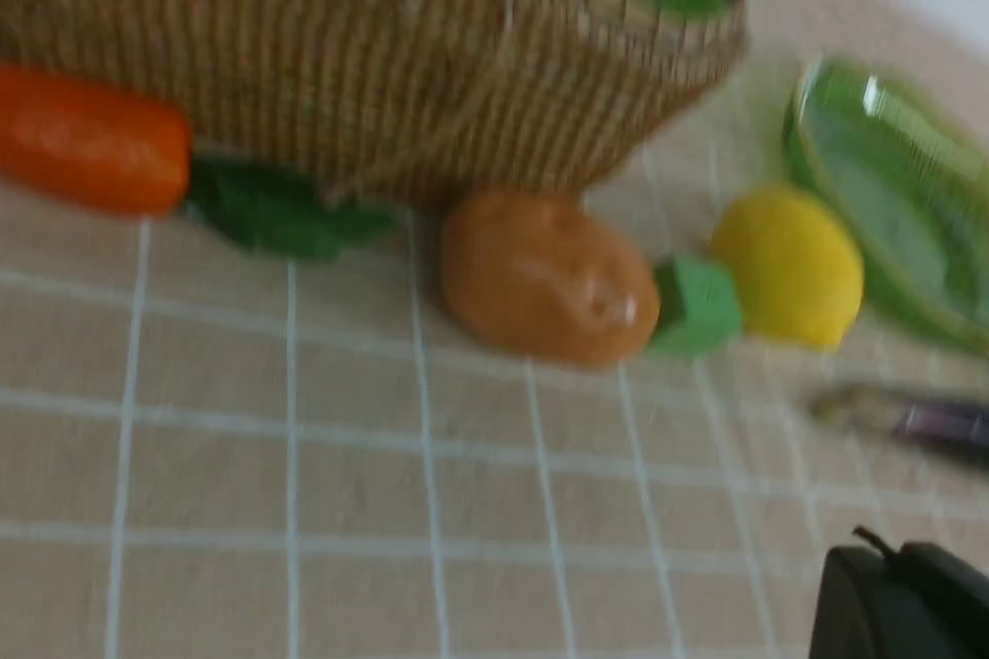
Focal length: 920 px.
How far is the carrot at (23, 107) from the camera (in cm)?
28.7
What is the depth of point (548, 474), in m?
0.38
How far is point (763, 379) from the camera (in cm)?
49.5
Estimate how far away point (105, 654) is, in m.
0.25
